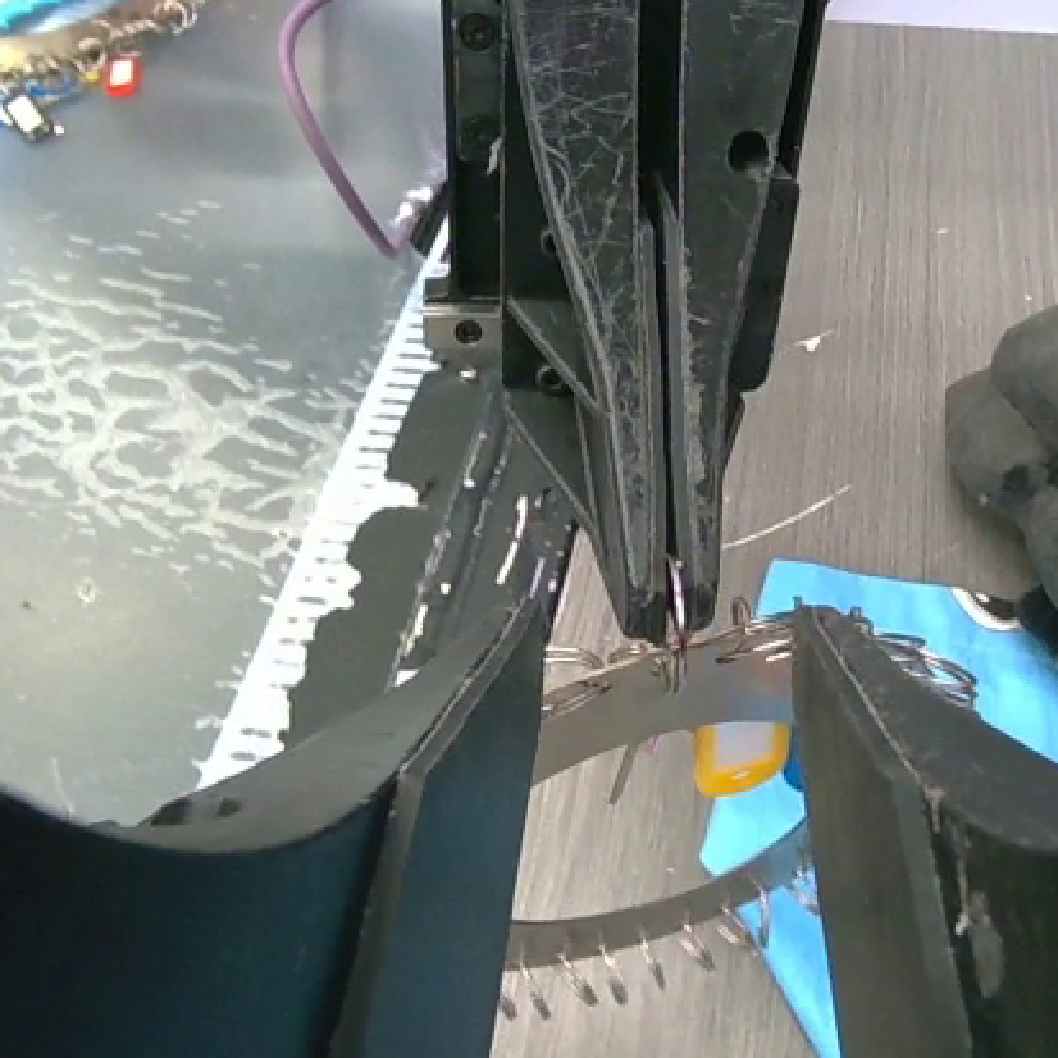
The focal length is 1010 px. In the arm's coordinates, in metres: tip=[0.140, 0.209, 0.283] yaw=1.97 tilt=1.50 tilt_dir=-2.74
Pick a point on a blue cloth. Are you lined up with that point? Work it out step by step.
Blue cloth: at (1028, 698)
Where the gripper would land, going straight down: (667, 730)
Offset right in the image ~ 0.151 m
Offset up in the image ~ 0.112 m
Image right, in the arm's axes = (cos(yaw), sin(yaw)) = (cos(1.97), sin(1.97)) = (-0.389, 0.921)
Image up, in the arm's axes = (-sin(yaw), cos(yaw)) = (-0.921, -0.389)
Move = offset right * image right + offset up * image up = 0.151 * (-0.389, 0.921) + 0.112 * (-0.921, -0.389) = (-0.162, 0.096) m
New position = tip + move = (0.140, 0.209) + (-0.162, 0.096) = (-0.022, 0.305) m
Distance to move = sqrt((-0.162)**2 + 0.096**2) = 0.188 m
Lined up (within 0.02 m)? 0.188 >= 0.02, so no
